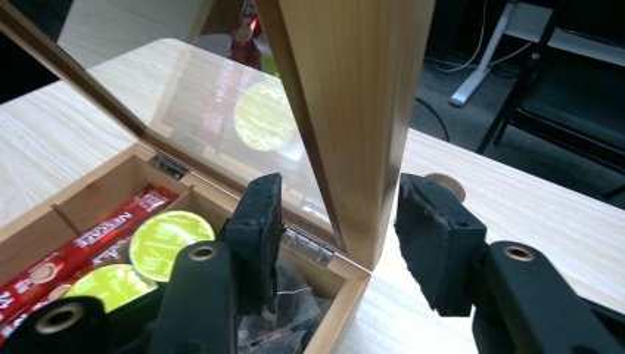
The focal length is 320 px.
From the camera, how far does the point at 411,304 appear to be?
26.9 centimetres

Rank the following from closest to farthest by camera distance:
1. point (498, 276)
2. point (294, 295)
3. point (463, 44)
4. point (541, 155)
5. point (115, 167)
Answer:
point (498, 276), point (294, 295), point (115, 167), point (541, 155), point (463, 44)

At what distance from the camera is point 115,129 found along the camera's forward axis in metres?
0.406

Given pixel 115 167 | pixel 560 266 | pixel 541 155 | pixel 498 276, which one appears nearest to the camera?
pixel 498 276

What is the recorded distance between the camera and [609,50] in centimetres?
142.0

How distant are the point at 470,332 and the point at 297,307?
0.150 meters

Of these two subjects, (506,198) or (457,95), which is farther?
(457,95)

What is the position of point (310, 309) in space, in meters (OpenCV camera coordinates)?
(-0.001, 0.085, 0.204)

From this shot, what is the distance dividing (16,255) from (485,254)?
0.954 ft

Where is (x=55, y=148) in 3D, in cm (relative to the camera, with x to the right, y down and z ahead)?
(-30.6, -3.4, 37.9)

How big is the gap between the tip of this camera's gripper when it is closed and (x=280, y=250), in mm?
128

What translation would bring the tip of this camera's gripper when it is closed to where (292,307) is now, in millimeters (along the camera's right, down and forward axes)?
(-21, 76, 89)

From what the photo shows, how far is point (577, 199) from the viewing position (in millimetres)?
357

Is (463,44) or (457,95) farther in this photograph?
(463,44)

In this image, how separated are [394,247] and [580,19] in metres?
0.790

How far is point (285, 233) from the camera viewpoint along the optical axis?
22.5 centimetres

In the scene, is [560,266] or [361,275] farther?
[560,266]

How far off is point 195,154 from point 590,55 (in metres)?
1.916

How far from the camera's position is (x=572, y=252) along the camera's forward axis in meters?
0.309

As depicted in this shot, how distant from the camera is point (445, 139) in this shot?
55.33 inches

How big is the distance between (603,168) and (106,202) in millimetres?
1733

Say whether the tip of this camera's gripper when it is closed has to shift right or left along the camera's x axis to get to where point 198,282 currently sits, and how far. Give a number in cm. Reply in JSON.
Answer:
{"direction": "left", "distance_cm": 2.9}

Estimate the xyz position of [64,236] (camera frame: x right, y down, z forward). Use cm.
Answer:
(-19.3, 4.7, 24.7)

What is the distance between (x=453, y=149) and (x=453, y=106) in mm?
1316

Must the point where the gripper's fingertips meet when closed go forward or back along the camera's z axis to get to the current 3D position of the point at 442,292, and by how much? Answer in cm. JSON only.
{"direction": "back", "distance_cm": 3.9}

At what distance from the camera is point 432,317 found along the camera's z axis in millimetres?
262

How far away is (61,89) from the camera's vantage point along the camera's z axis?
0.461 metres
